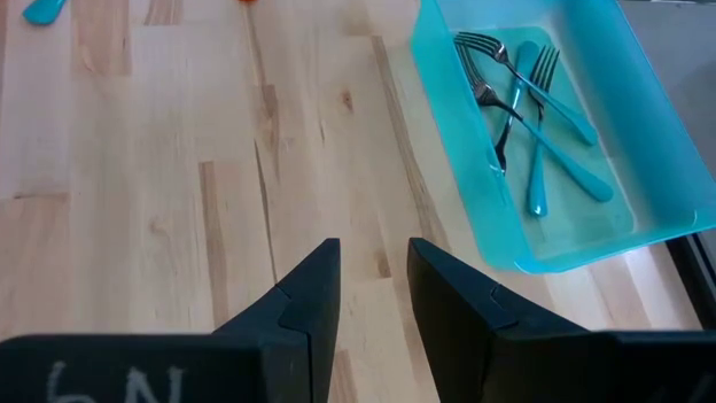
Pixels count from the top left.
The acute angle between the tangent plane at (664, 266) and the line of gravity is 90 degrees.
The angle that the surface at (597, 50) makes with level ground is 88 degrees.
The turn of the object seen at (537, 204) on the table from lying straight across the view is 84 degrees.
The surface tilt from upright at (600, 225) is 89 degrees.
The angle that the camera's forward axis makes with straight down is 21 degrees.
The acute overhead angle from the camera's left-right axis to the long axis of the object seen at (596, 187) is 37 degrees.
